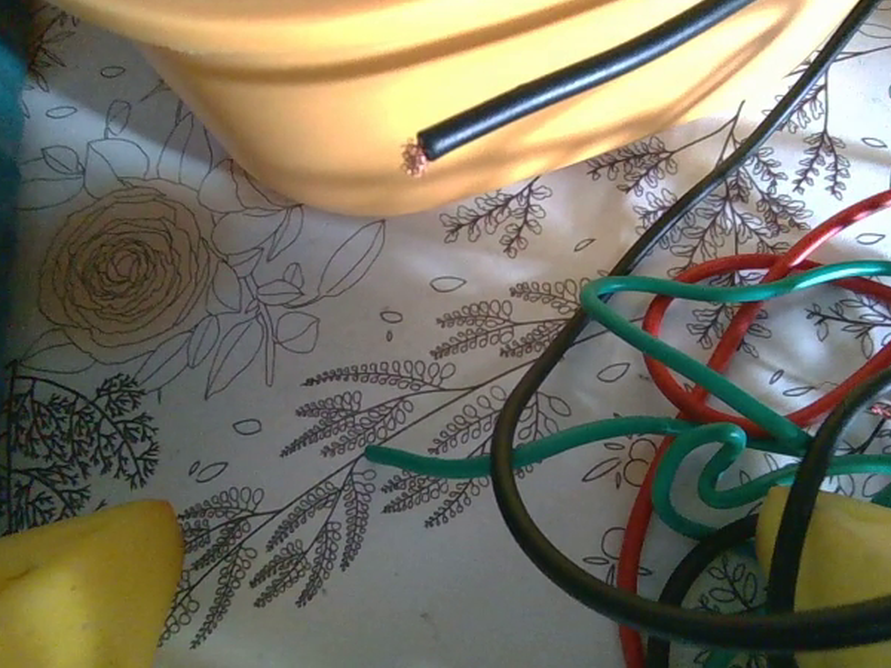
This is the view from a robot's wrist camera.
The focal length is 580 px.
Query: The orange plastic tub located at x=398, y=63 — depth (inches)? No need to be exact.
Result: 3 inches
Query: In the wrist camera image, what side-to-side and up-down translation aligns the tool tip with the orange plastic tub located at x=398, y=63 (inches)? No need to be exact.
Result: left by 0 inches, up by 3 inches
